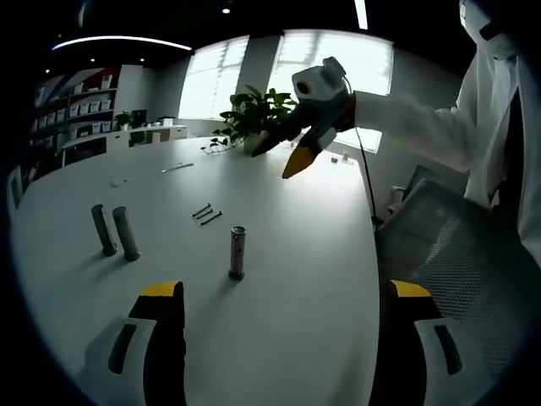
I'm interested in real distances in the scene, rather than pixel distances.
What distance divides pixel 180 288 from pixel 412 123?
1.191 ft

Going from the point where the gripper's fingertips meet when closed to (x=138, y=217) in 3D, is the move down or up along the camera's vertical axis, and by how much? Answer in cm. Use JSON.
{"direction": "up", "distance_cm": 4.0}

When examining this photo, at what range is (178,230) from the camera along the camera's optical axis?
23.5cm

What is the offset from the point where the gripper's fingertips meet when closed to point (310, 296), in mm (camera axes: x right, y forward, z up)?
(29, 67, -42)

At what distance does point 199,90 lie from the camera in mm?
2961

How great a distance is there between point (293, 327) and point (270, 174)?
1.615 ft

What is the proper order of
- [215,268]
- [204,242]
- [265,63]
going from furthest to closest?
[265,63], [204,242], [215,268]

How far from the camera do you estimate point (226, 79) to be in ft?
8.71

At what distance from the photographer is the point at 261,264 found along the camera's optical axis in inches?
8.50

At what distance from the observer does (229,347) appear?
0.11 m

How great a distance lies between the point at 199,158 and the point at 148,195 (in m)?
0.37

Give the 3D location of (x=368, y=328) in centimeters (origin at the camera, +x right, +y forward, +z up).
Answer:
(9.4, 14.5, -13.2)

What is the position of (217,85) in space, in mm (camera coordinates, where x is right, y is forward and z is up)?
(-1262, 2771, 2404)

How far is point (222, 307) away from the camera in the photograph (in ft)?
0.48

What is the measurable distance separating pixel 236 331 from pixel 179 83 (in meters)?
5.02

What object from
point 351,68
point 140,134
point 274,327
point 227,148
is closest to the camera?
point 274,327

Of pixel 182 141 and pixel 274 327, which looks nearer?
pixel 274 327

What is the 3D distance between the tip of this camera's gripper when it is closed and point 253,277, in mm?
90

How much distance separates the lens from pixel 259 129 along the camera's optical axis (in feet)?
2.56

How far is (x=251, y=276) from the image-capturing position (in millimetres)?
195

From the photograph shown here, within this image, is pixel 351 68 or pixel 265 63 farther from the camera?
pixel 265 63

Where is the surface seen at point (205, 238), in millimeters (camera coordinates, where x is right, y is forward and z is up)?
(-107, 235, -45)

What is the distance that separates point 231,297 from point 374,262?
225mm

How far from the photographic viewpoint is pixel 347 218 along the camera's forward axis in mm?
387

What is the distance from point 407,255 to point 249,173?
0.48 m

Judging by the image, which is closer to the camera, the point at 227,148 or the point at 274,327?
the point at 274,327

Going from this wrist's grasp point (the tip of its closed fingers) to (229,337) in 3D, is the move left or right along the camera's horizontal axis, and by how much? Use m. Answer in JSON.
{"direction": "left", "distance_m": 0.049}
